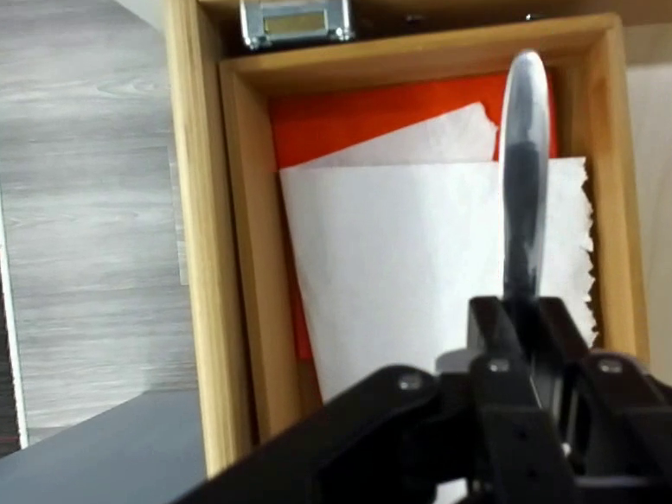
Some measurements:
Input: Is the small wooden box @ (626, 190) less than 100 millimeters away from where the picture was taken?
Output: Nope.
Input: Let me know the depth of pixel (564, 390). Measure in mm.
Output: 138 millimeters.
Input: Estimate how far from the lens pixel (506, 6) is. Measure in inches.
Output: 9.9 inches.
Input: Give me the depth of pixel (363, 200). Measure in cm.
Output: 28.7 centimeters.
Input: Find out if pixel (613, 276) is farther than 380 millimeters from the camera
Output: Nope.
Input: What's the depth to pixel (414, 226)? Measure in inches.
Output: 11.2 inches.
